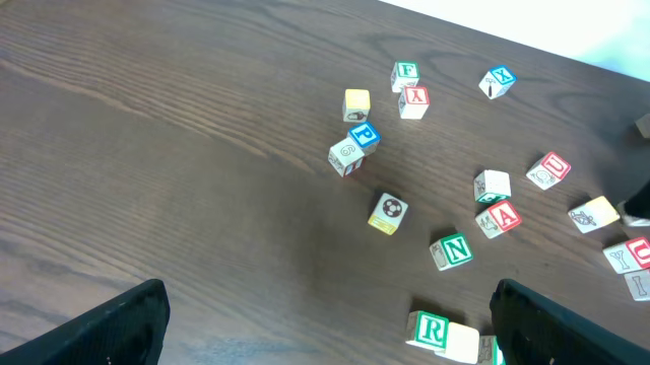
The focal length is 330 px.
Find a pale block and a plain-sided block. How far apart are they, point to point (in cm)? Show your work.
Pale block: at (546, 172), depth ~ 40.2 cm
Plain-sided block: at (594, 214), depth ~ 37.7 cm
Offset across the image ~ 6.3 cm
Depth offset = 40.2 - 37.7 = 2.5 cm
Distance = sqrt(offset across the image**2 + depth offset**2) = sqrt(6.3**2 + 2.5**2) = 6.8 cm
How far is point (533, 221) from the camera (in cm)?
39.9
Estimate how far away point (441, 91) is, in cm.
47.6
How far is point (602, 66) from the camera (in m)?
0.529
